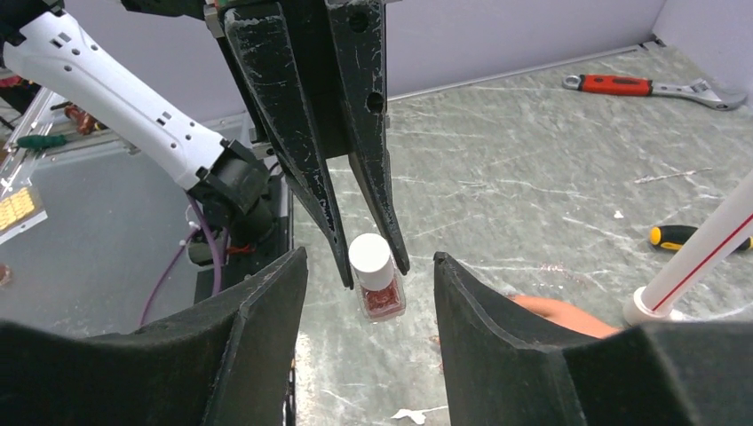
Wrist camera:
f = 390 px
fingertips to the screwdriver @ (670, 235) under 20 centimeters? Nope.
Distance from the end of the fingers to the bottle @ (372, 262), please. About 0.6 centimeters.
